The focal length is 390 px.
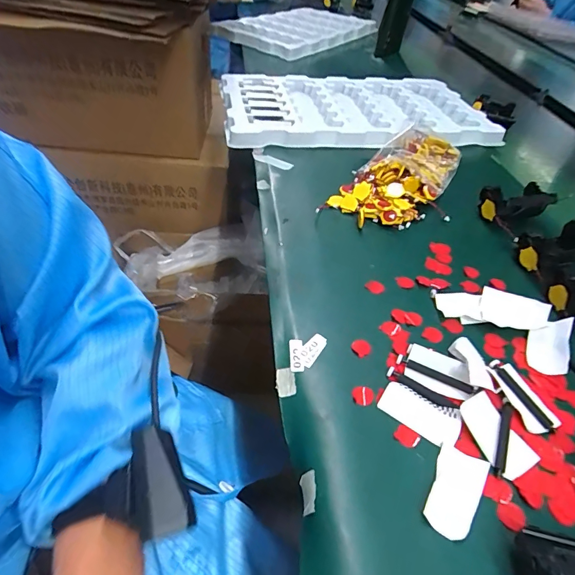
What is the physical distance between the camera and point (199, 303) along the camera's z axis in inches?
33.84

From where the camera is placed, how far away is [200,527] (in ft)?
1.099

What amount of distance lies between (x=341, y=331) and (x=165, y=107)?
2.552ft

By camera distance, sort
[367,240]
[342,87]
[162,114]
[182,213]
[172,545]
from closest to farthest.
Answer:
[172,545], [367,240], [342,87], [162,114], [182,213]

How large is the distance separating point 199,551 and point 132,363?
0.173 metres

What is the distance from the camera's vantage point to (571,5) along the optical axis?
1.313m

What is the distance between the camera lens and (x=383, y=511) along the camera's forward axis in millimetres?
236

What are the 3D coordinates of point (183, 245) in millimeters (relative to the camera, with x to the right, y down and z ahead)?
(-261, -105, 992)

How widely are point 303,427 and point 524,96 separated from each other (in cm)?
96.8

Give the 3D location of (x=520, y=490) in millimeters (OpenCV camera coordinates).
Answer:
(149, 130, 247)

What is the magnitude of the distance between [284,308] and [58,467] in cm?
19.9

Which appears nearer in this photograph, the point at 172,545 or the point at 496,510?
the point at 496,510

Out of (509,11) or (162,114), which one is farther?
(509,11)

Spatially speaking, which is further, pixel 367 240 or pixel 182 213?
pixel 182 213

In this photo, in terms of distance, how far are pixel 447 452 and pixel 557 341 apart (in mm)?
149

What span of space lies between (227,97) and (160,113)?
0.320 metres

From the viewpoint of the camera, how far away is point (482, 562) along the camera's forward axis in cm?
21.7

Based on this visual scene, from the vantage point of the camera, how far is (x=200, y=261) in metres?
0.946

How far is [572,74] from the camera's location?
103.2 centimetres

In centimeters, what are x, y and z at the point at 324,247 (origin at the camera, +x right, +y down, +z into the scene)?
(4.0, -4.2, 42.1)

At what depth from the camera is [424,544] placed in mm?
223

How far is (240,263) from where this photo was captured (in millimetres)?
1039

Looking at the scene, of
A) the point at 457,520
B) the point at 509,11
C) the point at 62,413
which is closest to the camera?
the point at 457,520
